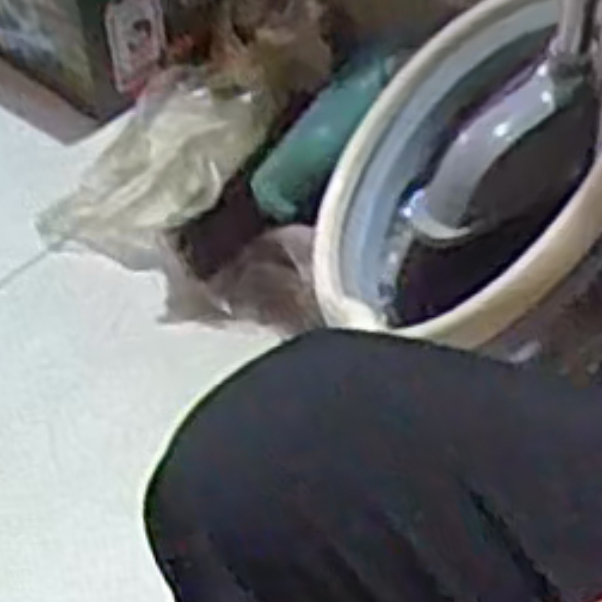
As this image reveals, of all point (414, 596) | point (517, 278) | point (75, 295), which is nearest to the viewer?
point (414, 596)

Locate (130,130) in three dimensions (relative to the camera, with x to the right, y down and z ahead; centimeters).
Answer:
(-14.7, -14.7, 118.7)

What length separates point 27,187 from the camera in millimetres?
1153

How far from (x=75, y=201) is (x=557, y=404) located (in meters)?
0.756

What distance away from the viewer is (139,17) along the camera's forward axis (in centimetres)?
117.4

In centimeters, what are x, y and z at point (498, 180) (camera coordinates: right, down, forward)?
(11.7, -7.1, 80.4)

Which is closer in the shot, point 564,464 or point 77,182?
point 564,464

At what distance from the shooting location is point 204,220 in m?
1.013

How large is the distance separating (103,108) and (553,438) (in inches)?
33.27

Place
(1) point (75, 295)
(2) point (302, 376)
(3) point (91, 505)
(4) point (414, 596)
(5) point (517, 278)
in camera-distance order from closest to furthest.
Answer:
(4) point (414, 596), (2) point (302, 376), (5) point (517, 278), (3) point (91, 505), (1) point (75, 295)

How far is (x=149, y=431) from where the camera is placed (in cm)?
101.2

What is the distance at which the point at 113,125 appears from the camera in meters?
1.198

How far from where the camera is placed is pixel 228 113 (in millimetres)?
1183

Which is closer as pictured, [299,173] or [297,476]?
[297,476]

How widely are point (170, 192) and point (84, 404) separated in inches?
7.18

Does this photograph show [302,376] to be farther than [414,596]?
Yes

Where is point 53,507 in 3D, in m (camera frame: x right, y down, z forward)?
(-0.174, 0.146, 0.971)

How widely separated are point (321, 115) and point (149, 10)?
240mm

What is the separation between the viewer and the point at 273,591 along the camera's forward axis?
0.428 meters

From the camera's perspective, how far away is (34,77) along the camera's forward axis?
123.8cm

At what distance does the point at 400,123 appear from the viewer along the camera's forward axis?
3.032ft

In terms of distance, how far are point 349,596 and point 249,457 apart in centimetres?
5.8

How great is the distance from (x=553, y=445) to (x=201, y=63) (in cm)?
84.2
